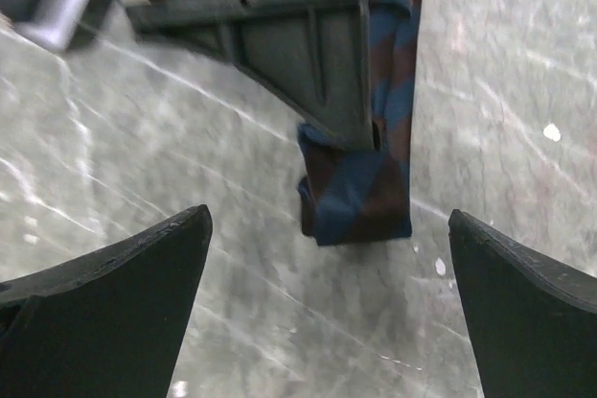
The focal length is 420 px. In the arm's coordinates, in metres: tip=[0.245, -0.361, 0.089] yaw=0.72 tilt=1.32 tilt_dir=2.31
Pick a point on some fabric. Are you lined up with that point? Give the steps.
Fabric: pixel (354, 186)
Spot straight below the gripper: (342, 264)
Gap right in the image: about 0.008 m
Gap up in the image: about 0.027 m
Image right, in the arm's axes = (cos(yaw), sin(yaw)) = (cos(0.72), sin(0.72)) = (0.752, 0.659)
Image up, in the arm's axes = (-sin(yaw), cos(yaw)) = (-0.659, 0.752)
Move = gap right * image right + gap up * image up = 0.008 * (0.752, 0.659) + 0.027 * (-0.659, 0.752) = (-0.012, 0.026) m
Target = tip + move = (0.245, -0.361) + (-0.012, 0.026) = (0.233, -0.335) m
Length of the move = sqrt((-0.012)^2 + 0.026^2) = 0.029 m
Lined up (within 0.02 m)? 0.029 >= 0.02, so no
